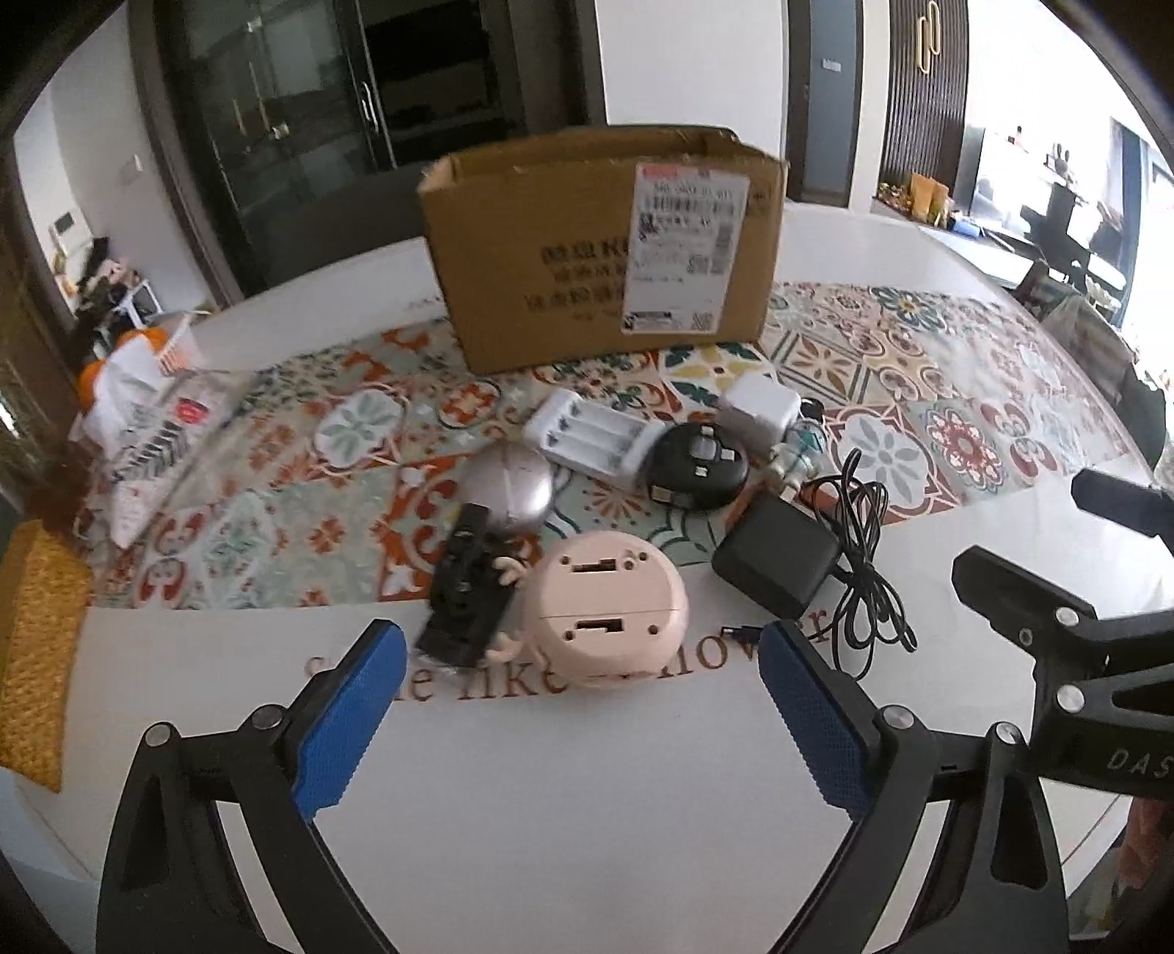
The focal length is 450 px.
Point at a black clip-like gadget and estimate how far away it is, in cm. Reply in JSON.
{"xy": [465, 587], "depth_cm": 19.5}
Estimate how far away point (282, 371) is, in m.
0.394
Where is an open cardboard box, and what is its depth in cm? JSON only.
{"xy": [602, 242], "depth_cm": 25.3}
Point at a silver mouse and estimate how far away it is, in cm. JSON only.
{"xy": [508, 488], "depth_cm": 23.0}
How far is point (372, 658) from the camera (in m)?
0.091
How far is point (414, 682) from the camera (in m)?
0.200
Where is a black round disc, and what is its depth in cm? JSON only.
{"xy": [696, 466], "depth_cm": 23.0}
